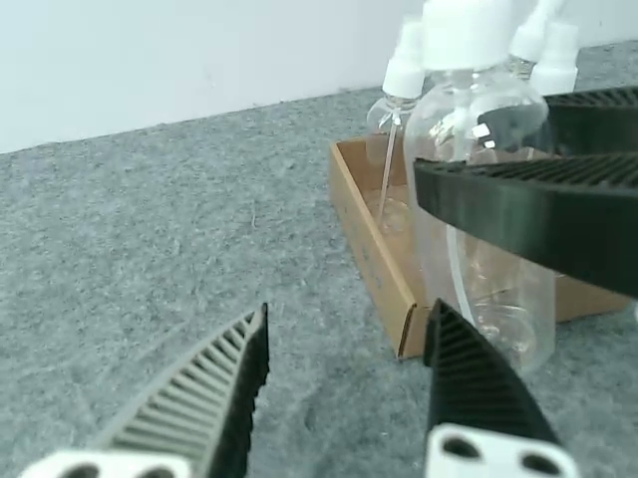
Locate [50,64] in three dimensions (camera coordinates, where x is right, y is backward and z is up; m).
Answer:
(-0.221, -0.372, 0.147)

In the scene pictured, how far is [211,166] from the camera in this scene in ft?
1.19

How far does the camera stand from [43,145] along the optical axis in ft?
1.29

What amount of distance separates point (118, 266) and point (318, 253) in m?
0.13

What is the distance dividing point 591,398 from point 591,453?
27 millimetres

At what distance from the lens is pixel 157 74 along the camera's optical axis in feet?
1.31

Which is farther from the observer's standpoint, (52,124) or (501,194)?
(52,124)

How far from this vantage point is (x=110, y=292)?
27.7 cm

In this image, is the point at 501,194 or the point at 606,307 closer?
the point at 501,194

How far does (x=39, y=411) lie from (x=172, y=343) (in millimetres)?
72

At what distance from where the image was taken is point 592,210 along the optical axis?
7.8cm

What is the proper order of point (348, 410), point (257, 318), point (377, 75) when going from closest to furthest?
point (257, 318), point (348, 410), point (377, 75)

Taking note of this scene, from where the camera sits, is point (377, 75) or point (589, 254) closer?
point (589, 254)

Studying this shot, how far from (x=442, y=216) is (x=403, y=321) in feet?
0.36

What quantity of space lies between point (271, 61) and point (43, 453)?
13.88 inches

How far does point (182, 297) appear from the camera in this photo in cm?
27.2

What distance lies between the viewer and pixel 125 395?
0.769 ft

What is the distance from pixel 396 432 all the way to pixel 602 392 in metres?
0.10

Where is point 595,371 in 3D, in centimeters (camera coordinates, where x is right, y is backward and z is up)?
(14.2, -23.1, -6.6)

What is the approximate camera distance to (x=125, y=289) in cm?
27.8

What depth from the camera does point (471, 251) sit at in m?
0.15

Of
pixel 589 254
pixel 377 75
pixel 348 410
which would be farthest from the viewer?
pixel 377 75

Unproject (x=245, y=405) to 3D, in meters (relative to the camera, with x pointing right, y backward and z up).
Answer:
(-0.016, -0.100, -0.036)
